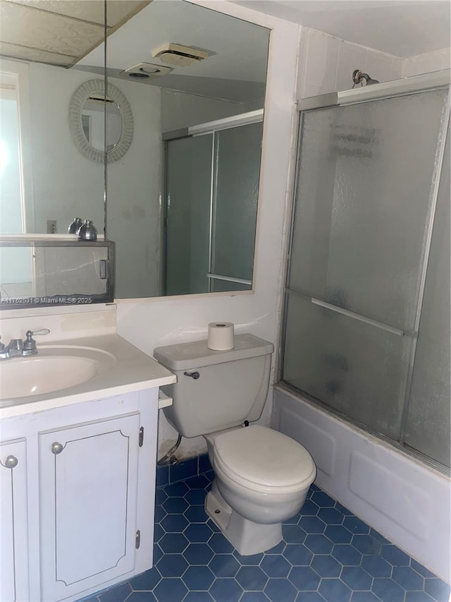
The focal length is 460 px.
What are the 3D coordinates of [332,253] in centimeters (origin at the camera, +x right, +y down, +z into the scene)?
(48, -21, 208)

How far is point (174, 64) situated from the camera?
1991 millimetres

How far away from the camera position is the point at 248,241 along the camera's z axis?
2238 mm

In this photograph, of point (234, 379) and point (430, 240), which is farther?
point (234, 379)

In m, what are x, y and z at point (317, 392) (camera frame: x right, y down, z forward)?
(0.44, 0.44, 2.22)

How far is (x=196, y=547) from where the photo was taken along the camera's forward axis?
6.03 feet

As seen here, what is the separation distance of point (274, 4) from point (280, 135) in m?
0.52

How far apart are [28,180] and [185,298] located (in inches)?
31.3

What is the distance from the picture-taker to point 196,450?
2273 millimetres

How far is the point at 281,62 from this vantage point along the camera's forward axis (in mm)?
2115

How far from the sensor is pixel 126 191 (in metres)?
1.97

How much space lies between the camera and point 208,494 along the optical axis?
2084 millimetres

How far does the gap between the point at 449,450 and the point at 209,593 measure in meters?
0.99

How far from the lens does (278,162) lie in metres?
2.22

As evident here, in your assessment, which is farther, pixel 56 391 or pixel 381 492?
pixel 381 492

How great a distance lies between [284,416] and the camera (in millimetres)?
2383

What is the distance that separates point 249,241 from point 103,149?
0.78 meters

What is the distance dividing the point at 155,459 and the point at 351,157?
4.68ft

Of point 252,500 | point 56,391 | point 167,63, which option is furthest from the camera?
point 167,63

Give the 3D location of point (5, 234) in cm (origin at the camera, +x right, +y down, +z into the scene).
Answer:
(-77, -23, 163)

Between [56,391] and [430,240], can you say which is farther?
[430,240]

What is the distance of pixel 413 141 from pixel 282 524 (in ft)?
5.34

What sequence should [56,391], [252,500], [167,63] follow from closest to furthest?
[56,391] → [252,500] → [167,63]
